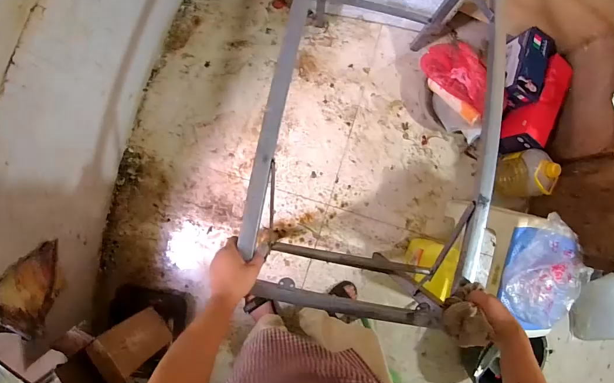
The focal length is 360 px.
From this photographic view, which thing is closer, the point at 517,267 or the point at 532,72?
the point at 517,267

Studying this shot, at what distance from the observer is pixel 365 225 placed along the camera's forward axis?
1.264m

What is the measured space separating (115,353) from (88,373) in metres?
0.117

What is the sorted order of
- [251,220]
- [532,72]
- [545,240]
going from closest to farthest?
[251,220] → [545,240] → [532,72]

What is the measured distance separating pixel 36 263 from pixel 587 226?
67.55 inches

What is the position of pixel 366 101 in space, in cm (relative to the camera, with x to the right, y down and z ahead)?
(21.5, -32.9, 127.2)

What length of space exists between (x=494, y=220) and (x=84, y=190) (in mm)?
1283

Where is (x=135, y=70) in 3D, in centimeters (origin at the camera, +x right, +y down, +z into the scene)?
(-61.9, -44.4, 114.9)

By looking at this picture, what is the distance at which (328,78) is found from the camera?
50.11 inches

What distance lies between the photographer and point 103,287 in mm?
1272

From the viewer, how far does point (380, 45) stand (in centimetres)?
129.9

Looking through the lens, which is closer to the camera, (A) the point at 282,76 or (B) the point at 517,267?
(A) the point at 282,76

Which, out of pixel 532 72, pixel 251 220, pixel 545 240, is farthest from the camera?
pixel 532 72

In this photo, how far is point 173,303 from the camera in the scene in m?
1.219

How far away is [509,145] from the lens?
1157 millimetres

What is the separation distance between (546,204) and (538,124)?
11.59 inches

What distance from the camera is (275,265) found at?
127.5 centimetres

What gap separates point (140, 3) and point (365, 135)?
36.33 inches

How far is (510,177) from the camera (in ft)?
4.400

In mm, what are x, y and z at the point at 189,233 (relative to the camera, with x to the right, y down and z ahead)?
(-426, 150, 1256)

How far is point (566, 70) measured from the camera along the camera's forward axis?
103.1cm

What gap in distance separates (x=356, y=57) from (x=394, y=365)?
117.4cm

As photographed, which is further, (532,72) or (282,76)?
(532,72)
